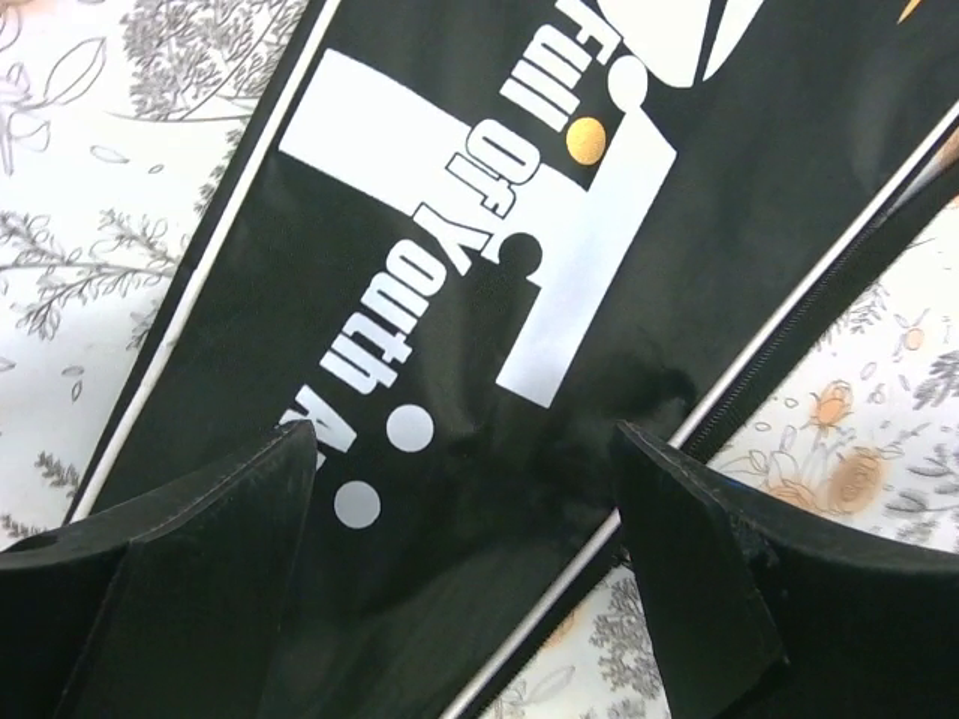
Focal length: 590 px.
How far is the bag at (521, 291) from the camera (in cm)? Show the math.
Real span ≈ 17.9 cm
Edge pixels: (266, 90), (692, 426)
Span in the image = √((692 − 266)² + (426 − 90)²) = 543 px
Depth = focal length × real span ÷ span in the image = 590 × 17.9 ÷ 543 = 19.4 cm
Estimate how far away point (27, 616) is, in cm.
5.4
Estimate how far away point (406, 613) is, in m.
0.198
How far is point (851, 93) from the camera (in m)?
0.211
